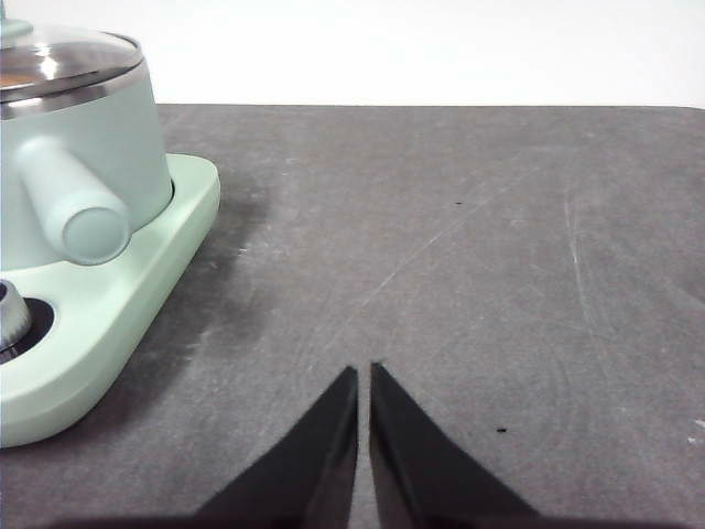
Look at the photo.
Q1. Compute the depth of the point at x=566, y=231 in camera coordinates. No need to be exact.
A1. approx. 404 mm

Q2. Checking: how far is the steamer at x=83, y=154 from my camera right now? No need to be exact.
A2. approx. 256 mm

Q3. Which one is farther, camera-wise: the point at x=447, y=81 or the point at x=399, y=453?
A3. the point at x=447, y=81

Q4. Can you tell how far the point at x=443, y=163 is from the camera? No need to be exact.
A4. approx. 520 mm

